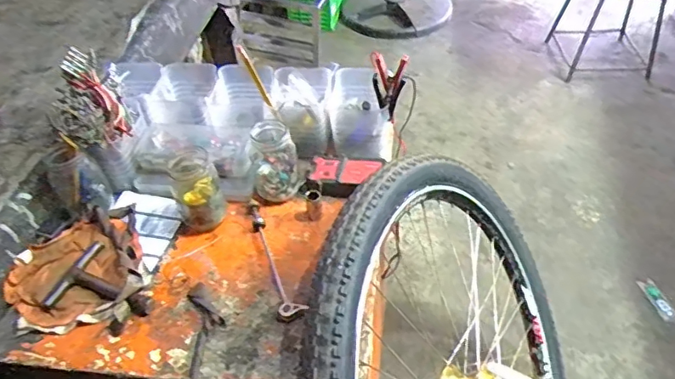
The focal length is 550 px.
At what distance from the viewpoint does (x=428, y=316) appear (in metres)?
1.214

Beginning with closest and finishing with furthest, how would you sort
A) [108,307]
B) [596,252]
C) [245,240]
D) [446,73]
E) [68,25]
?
[108,307], [245,240], [68,25], [596,252], [446,73]

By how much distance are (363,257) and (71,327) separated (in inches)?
13.90

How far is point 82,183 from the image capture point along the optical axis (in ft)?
2.366

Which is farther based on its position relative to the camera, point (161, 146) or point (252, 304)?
point (161, 146)

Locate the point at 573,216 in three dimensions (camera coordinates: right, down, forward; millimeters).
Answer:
(569, 65, 1319)

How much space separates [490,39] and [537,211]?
825 mm

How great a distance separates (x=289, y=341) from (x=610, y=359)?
2.522 feet

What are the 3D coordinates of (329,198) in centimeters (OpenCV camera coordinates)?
(-1.1, 1.2, 76.4)

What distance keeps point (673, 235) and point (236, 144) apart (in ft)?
3.566

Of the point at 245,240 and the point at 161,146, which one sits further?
the point at 161,146

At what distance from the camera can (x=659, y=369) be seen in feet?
3.432

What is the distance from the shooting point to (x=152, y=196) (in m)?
0.772

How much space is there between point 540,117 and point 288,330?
1260 mm

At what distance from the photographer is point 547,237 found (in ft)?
4.165

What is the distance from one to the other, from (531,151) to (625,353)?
24.66 inches

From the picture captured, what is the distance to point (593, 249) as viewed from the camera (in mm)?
1247

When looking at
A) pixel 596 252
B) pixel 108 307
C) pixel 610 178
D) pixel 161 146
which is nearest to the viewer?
pixel 108 307

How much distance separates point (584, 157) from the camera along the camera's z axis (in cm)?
148.3

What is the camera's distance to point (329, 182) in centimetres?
76.2

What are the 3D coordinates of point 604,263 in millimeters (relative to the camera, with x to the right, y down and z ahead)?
(592, 165, 1215)

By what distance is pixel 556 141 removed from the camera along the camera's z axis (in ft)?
5.064

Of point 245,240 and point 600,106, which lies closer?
point 245,240
